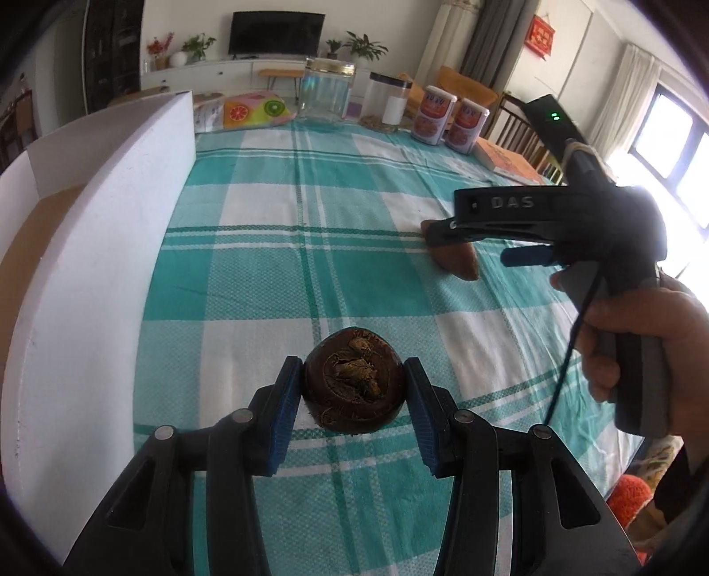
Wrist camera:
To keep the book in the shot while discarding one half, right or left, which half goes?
left
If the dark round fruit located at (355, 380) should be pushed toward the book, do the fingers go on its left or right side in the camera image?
left
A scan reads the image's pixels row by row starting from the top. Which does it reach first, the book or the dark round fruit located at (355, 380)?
the book
